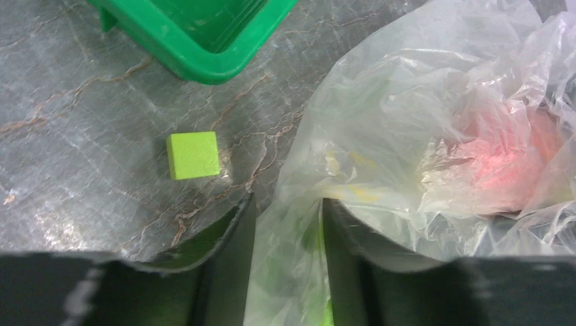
Work out how far the spot at [403, 260] is from the camera's viewpoint.
The z-distance from the camera to the spot at [403, 260] is 7.0 cm.

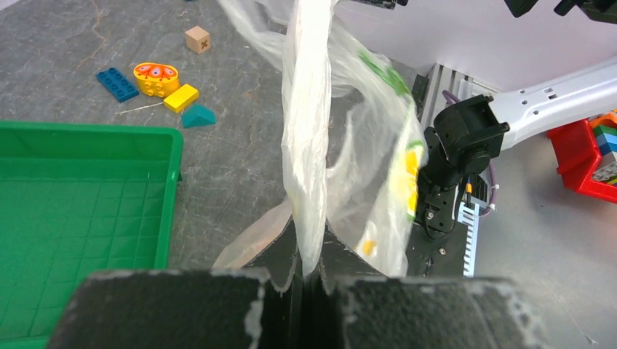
Work out how far the spot at [1, 126] is from the camera's viewpoint.
The z-distance from the camera to the spot at [1, 126] is 35.4 cm.

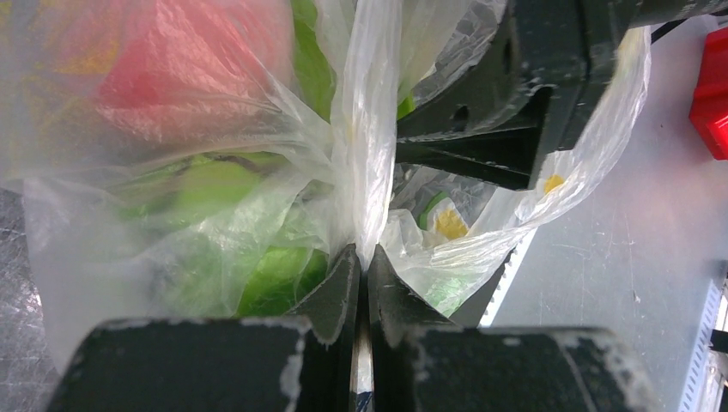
Work out how far the spot at [189, 124] is from the camera's viewpoint.
The z-distance from the camera to the spot at [189, 124] is 16.1 cm.

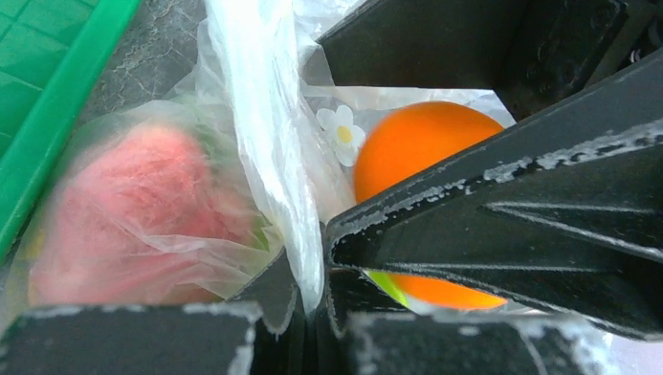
Work out how far the spot at [46, 213] is from the camera's viewpoint.
The z-distance from the camera to the spot at [46, 213] is 15.3 cm.

